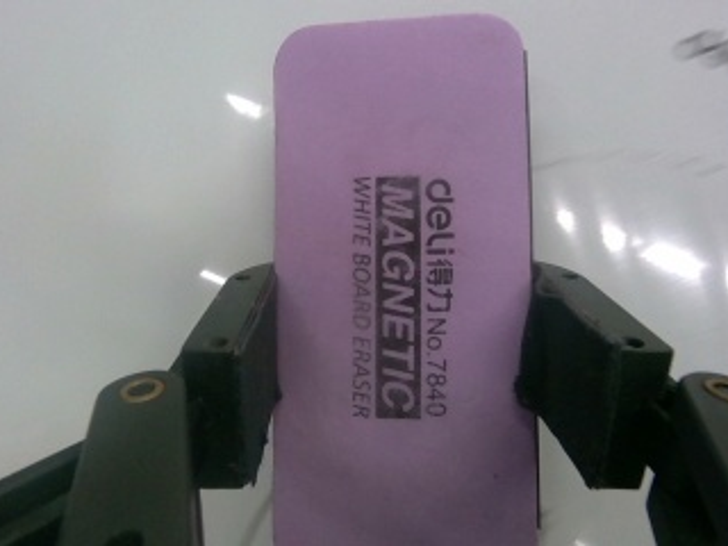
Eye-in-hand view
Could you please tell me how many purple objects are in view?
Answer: There is one purple object in view.
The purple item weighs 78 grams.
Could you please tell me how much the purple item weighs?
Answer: The purple item weighs 78 grams.
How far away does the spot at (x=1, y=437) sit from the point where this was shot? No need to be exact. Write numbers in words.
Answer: Sixteen centimetres
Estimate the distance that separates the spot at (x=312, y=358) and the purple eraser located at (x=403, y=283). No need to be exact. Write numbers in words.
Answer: Two centimetres
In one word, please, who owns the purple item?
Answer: Unknown
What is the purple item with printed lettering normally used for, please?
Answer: Wiping a whiteboard clean
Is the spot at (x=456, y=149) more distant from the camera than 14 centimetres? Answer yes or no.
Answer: No
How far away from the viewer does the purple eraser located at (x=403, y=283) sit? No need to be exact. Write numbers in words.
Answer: Nine centimetres
